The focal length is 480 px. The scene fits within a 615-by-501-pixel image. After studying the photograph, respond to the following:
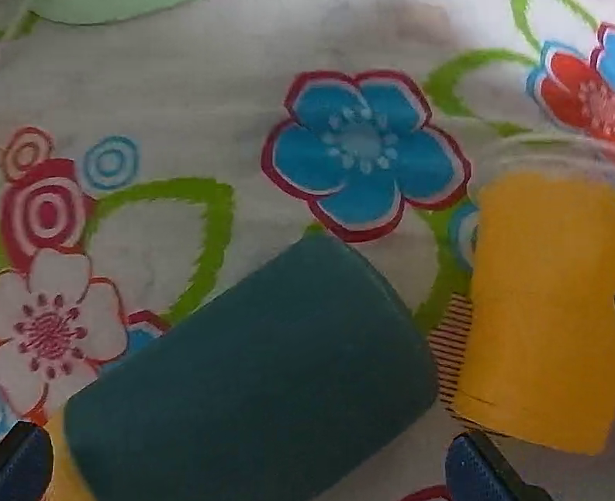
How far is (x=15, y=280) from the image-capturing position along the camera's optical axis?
0.581 ft

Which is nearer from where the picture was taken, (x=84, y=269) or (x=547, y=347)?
(x=547, y=347)

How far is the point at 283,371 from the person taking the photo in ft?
0.382

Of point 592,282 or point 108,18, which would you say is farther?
point 108,18

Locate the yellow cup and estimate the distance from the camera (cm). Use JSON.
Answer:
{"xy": [550, 307], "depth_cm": 11.5}

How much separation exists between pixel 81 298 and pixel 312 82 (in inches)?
5.22

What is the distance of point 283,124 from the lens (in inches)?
7.60

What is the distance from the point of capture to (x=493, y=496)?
0.086 meters

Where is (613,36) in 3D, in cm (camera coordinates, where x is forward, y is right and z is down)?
(20.8, 17.5, -12.1)

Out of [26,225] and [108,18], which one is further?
[108,18]

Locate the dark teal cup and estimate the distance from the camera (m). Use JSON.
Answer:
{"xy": [250, 407], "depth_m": 0.113}

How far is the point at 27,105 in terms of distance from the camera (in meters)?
0.203

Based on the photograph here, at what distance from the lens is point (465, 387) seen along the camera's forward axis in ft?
0.431

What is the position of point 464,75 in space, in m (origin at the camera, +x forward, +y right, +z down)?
(0.199, 0.073, -0.079)

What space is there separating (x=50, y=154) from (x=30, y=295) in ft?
0.221

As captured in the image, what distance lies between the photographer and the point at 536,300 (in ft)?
0.387

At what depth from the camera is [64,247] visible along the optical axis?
181 mm

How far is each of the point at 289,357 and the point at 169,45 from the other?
16.7 centimetres

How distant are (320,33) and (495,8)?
0.095 m
